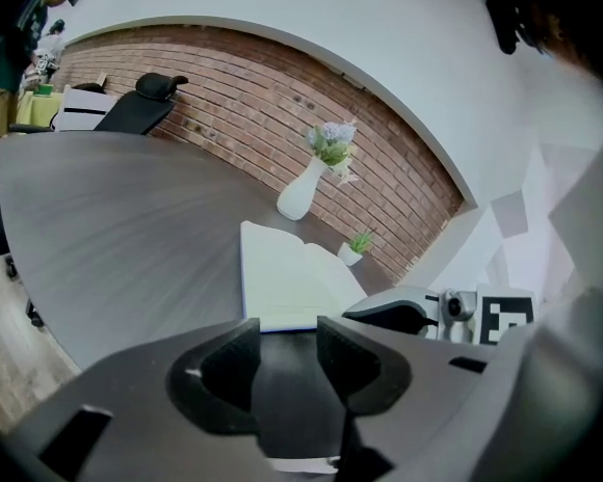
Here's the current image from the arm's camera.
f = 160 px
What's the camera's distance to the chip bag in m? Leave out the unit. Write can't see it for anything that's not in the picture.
can't see it

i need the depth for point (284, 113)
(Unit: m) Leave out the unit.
0.618

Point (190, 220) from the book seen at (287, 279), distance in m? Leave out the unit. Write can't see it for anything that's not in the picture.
0.165

